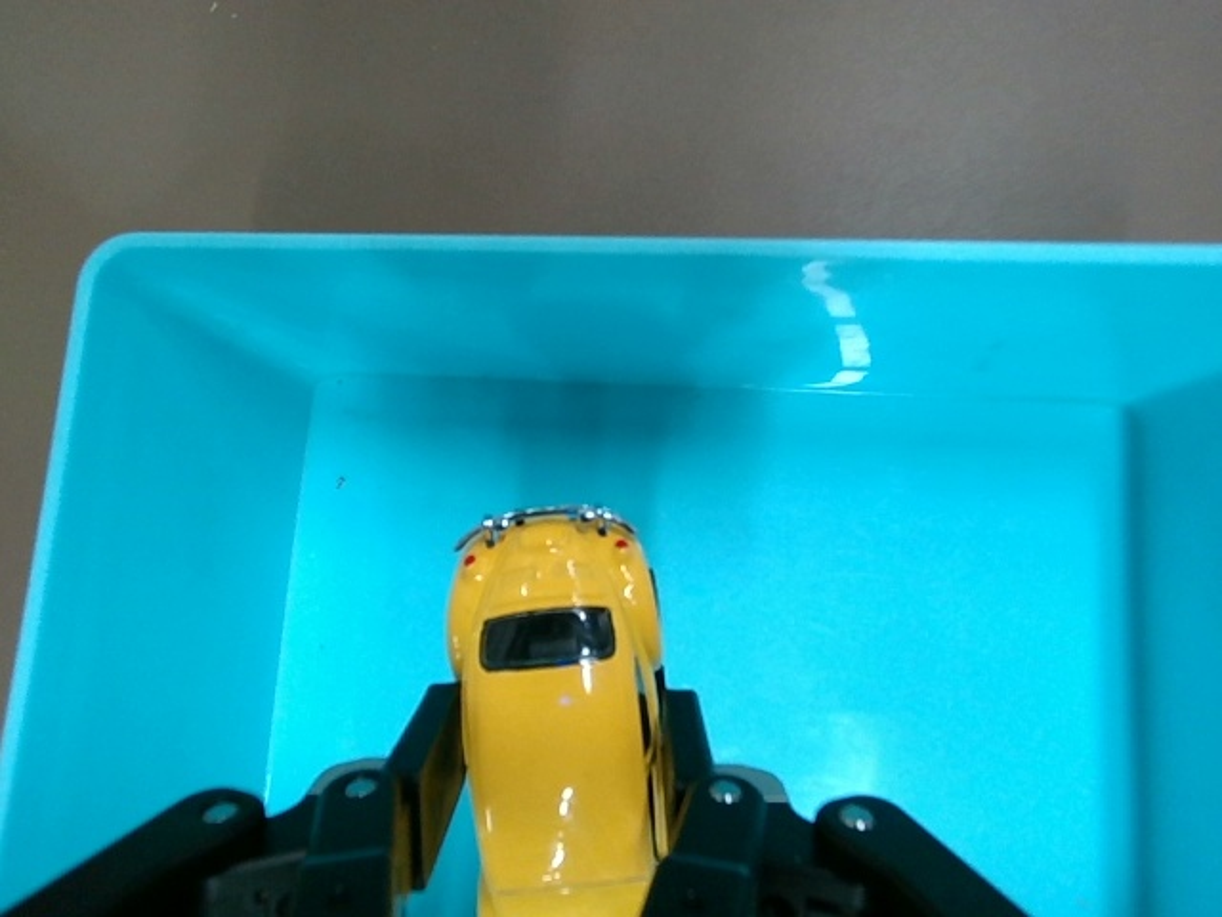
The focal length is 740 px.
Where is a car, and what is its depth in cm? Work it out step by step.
Location: (554, 621)
Opposite edges: (462, 716), (661, 707)
Size in the image = sqrt((661 - 462)^2 + (716 - 707)^2) = 199 px
Actual size ≈ 3.9 cm
Depth = focal length * actual size / size in the image = 740 * 3.9 / 199 = 14.5 cm
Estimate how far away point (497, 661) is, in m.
0.140
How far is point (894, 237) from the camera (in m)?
0.270
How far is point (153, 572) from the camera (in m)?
0.210
